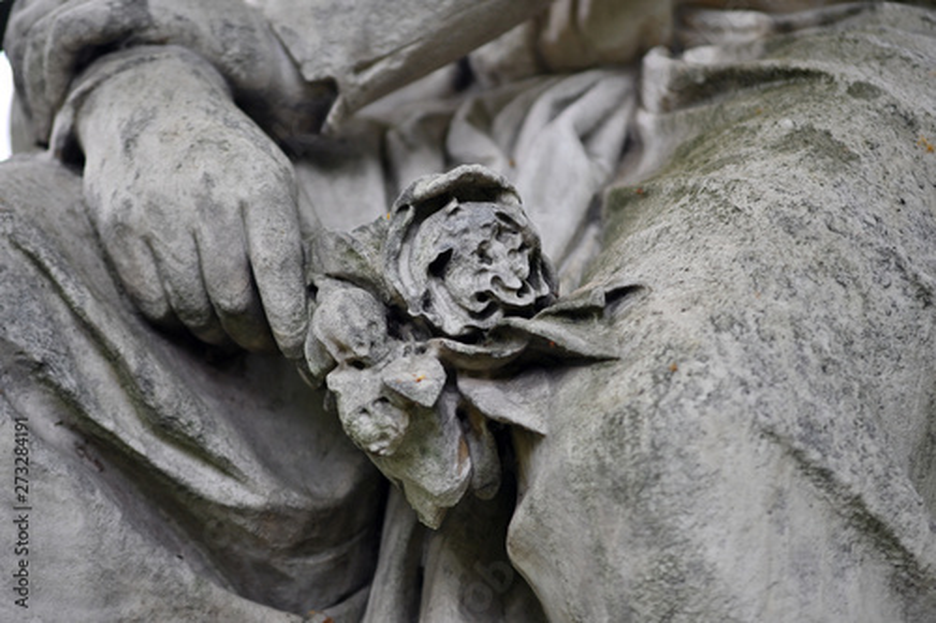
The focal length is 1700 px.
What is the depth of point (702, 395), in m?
0.820
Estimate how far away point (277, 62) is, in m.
1.104
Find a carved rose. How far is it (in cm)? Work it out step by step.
Position in the image: (467, 253)
Edges: (410, 188), (525, 317)
Size in pixels = √((525 - 410)² + (317 - 188)²) = 173 px
Physical size ≈ 9.1 cm
Depth = focal length × physical size / size in pixels = 1700 × 9.1 / 173 = 89.4 cm
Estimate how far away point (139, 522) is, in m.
0.961
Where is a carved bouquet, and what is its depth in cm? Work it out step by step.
Position in the image: (444, 332)
Edges: (425, 522), (463, 167)
Size in pixels = √((463 - 425)² + (522 - 167)²) = 357 px
Physical size ≈ 18.8 cm
Depth = focal length × physical size / size in pixels = 1700 × 18.8 / 357 = 89.5 cm
